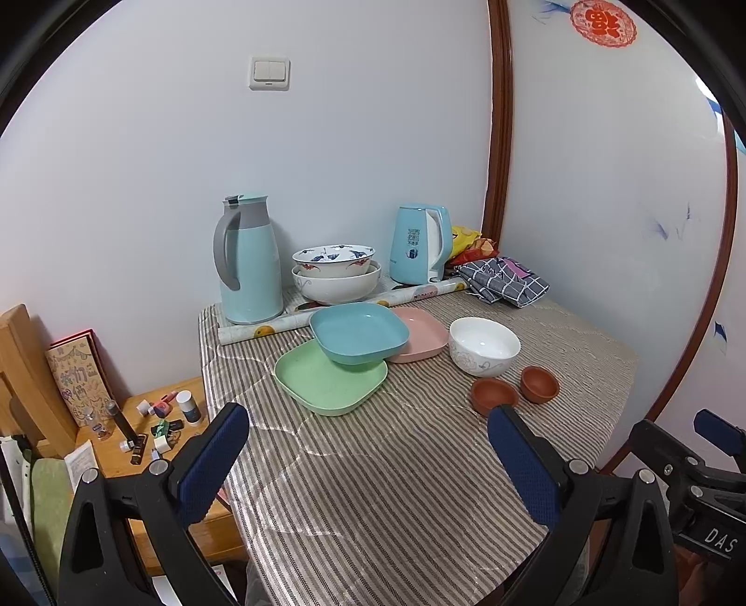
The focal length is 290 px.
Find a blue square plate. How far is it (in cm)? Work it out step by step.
Position in the image: (358, 332)
Opposite edges: (317, 340), (407, 327)
Size in the image = √((407 - 317)² + (340 - 327)²) = 91 px
True size ≈ 14.2 cm
Distance from the camera = focal length × true size / size in the image = 290 × 14.2 / 91 = 45.3 cm
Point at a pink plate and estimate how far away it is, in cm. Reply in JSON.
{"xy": [420, 336], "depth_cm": 53.2}
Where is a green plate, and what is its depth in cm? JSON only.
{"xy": [322, 382], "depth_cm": 40.6}
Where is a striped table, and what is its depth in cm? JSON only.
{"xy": [373, 490], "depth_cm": 26.8}
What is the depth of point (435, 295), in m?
0.698
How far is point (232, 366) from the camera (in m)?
0.423
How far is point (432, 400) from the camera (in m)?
0.396
